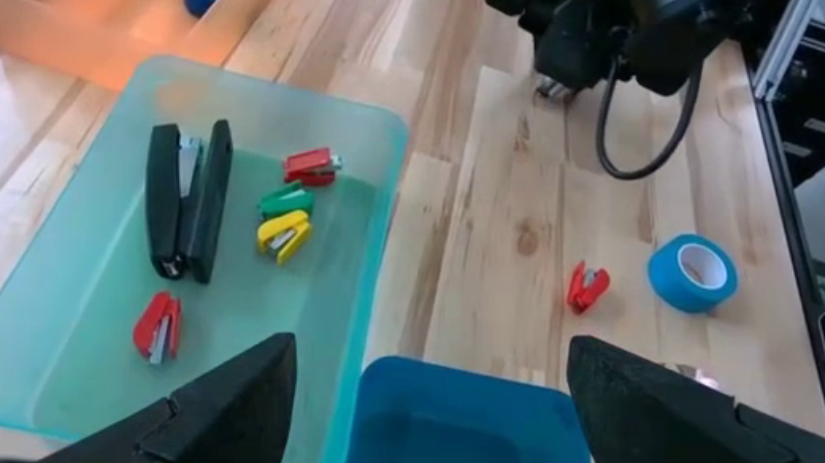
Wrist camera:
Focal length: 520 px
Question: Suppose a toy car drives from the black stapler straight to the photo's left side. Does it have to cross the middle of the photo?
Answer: no

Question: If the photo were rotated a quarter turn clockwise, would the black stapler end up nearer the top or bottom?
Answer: top

